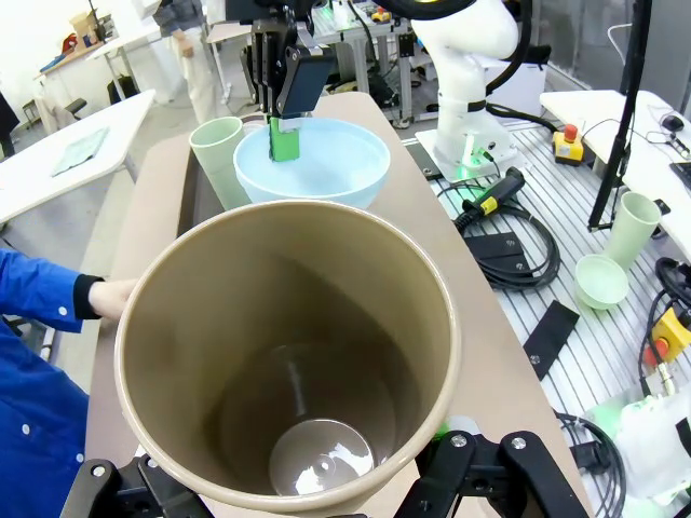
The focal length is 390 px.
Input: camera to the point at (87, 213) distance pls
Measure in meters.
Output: 2.374 m
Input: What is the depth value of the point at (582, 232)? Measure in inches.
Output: 28.9 in
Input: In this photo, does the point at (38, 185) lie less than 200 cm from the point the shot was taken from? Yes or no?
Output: Yes
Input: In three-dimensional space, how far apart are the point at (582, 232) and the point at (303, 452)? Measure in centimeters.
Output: 79.4 cm
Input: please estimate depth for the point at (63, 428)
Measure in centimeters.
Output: 44.7 cm
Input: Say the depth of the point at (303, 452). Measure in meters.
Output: 0.190 m
